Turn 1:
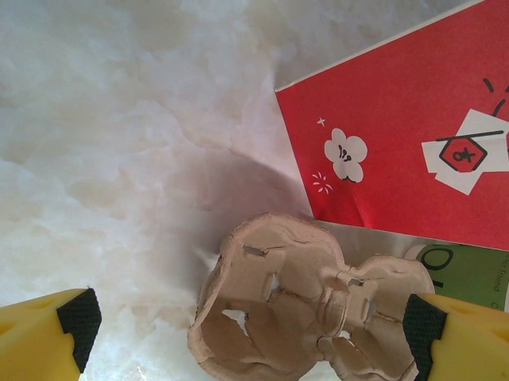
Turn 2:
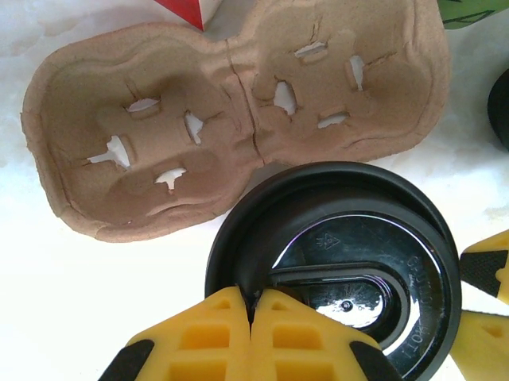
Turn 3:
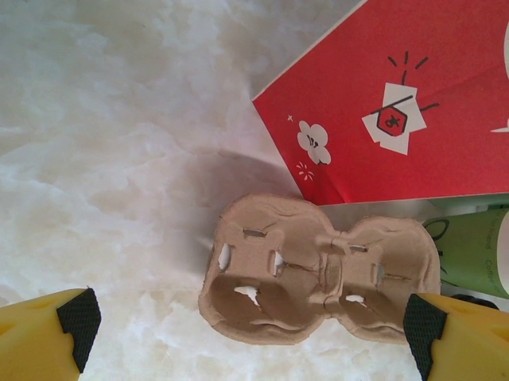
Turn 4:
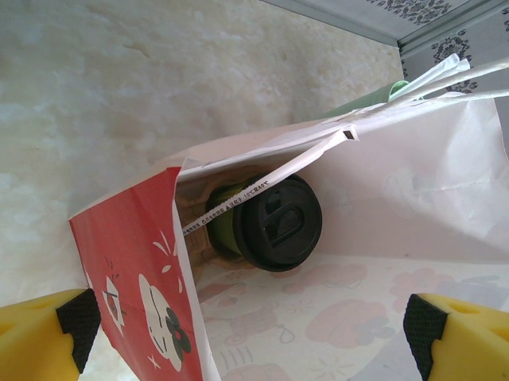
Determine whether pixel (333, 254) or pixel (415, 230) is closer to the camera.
Pixel (415, 230)
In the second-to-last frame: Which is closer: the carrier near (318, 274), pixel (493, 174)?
Pixel (493, 174)
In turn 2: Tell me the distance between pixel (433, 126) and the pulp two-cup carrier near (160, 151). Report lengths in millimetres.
159mm
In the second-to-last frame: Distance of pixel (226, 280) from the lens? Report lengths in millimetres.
246mm
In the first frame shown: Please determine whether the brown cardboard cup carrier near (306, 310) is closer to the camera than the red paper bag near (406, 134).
Nope
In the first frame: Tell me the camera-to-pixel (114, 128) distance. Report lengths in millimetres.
183mm
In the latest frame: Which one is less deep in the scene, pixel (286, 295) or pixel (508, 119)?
Pixel (286, 295)
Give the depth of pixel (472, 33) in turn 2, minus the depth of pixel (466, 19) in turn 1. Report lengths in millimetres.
88mm
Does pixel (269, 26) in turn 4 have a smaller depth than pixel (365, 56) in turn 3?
Nope
